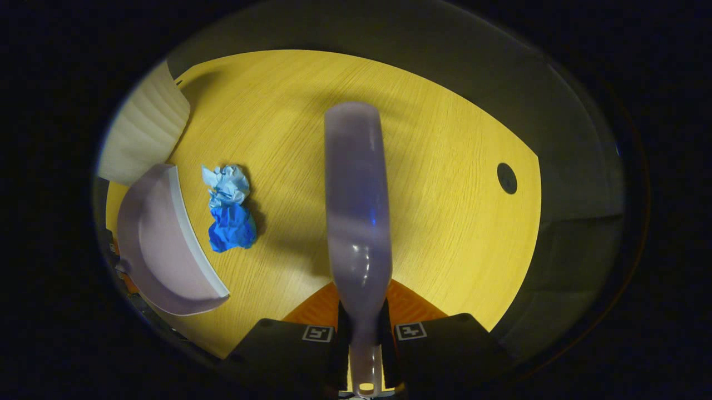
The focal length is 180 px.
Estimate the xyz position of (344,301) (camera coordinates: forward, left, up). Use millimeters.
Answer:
(94, 8, -68)

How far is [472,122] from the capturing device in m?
0.190

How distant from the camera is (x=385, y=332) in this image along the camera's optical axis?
0.207 feet

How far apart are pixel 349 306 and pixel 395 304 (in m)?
0.028

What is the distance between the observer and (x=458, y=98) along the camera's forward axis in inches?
7.52

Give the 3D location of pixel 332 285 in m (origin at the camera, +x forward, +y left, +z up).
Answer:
(0.112, 0.017, -0.064)

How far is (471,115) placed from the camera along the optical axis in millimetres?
191

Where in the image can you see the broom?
(356, 200)

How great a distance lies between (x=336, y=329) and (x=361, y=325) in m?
0.031

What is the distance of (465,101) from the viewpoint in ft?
0.630

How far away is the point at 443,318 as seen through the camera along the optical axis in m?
0.061

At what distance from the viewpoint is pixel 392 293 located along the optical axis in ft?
0.330

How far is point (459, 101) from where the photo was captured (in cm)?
19.1
